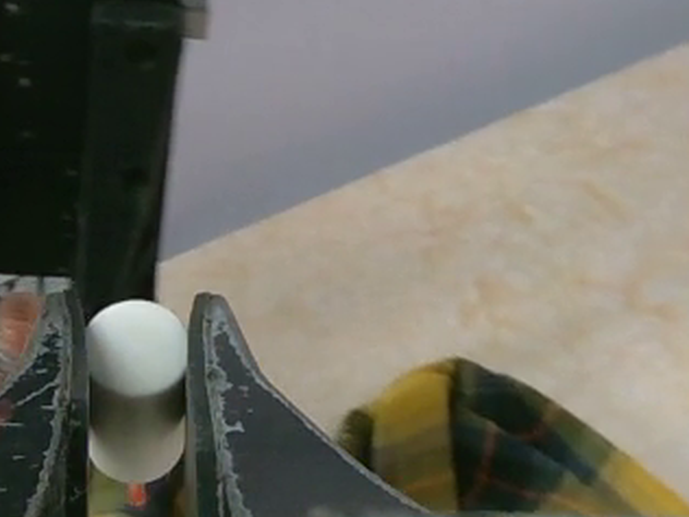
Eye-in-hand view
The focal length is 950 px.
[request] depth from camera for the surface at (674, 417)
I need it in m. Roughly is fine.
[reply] around 0.53 metres
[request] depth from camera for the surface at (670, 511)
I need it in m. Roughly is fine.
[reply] around 0.43 metres
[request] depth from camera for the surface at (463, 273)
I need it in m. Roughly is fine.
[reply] around 0.67 metres
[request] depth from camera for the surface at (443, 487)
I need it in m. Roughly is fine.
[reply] around 0.47 metres
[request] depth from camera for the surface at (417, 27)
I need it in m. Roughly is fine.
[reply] around 0.83 metres
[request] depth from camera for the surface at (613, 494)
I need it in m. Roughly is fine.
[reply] around 0.45 metres
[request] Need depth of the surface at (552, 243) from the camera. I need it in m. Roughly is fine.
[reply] around 0.67 metres
